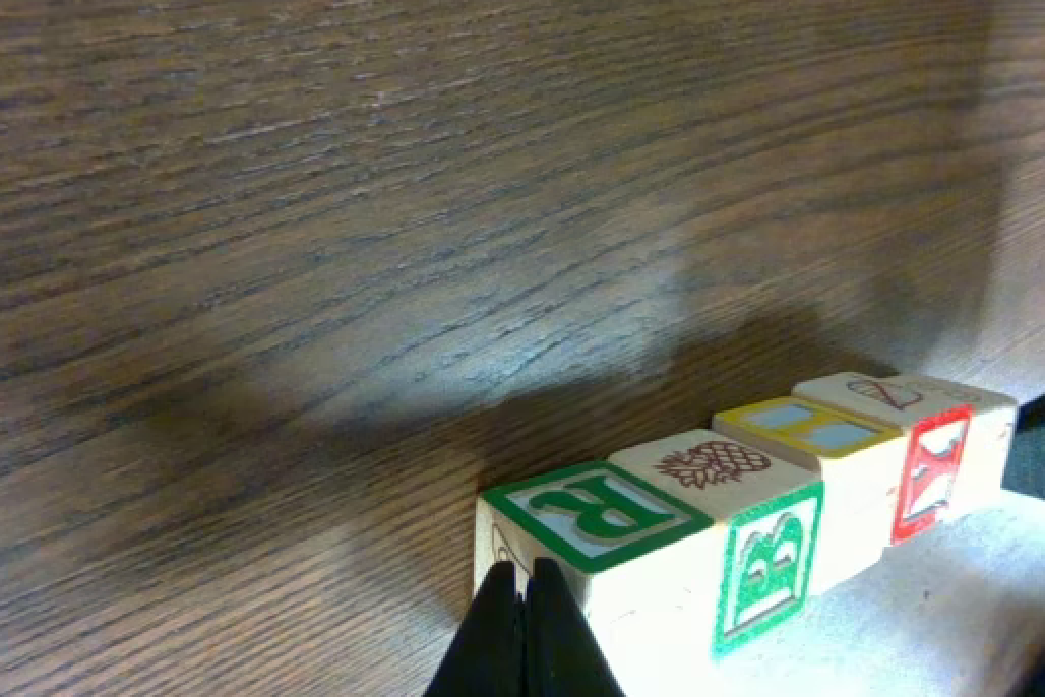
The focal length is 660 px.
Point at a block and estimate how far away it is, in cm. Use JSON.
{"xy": [842, 448], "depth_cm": 13.0}
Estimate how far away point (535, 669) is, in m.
0.068
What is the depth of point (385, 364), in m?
0.101
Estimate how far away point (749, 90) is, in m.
0.133
